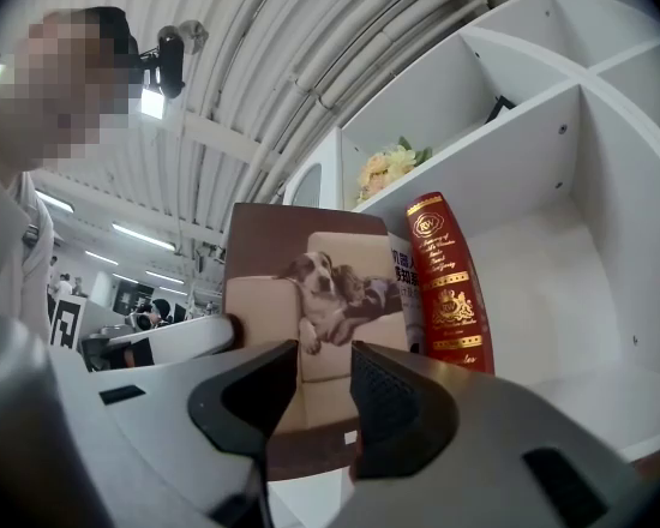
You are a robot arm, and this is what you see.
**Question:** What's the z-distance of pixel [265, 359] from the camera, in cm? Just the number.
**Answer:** 7.3

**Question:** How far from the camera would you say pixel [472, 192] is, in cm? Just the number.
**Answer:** 21.3

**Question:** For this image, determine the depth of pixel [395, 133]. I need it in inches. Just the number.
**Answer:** 16.3

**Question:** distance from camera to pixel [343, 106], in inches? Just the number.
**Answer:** 33.0

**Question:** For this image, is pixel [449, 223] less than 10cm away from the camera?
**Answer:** no

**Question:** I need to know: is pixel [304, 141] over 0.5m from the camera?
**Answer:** yes

